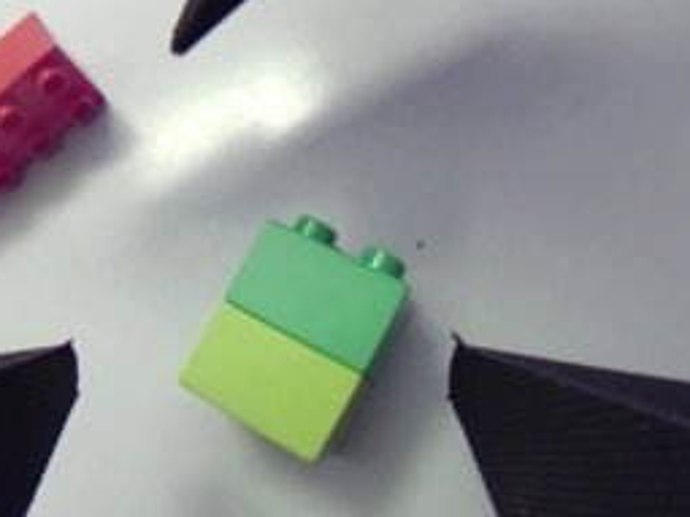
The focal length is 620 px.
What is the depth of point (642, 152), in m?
0.138
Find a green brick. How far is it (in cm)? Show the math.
Location: (261, 377)
Endpoints: (198, 341), (339, 421)
Apparent size = √((339 - 198)² + (421 - 341)²) = 162 px
True size ≈ 3.1 cm
Depth = focal length · true size / apparent size = 620 · 3.1 / 162 = 11.9 cm
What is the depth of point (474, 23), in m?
0.163
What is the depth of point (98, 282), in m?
0.162
